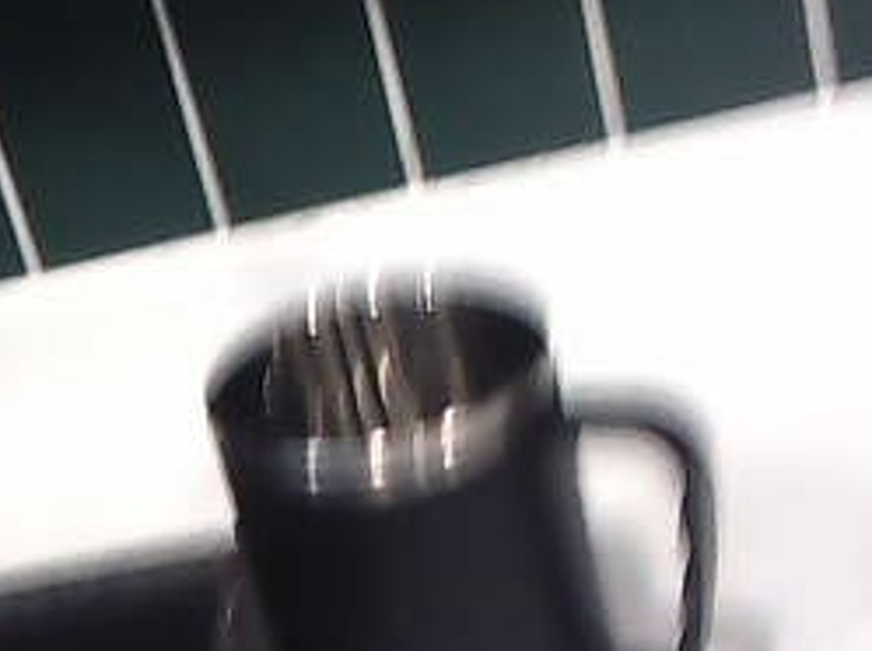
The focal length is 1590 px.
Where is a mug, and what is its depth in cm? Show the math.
Pixel: (439, 593)
Edge pixels: (265, 615), (709, 464)
Size in the image = sqrt((709 - 265)^2 + (615 - 464)^2) = 469 px
Real size ≈ 11.0 cm
Depth = focal length * real size / size in the image = 1590 * 11.0 / 469 = 37.3 cm
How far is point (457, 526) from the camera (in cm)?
34.4
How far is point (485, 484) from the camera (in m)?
0.344
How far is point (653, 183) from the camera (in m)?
0.588
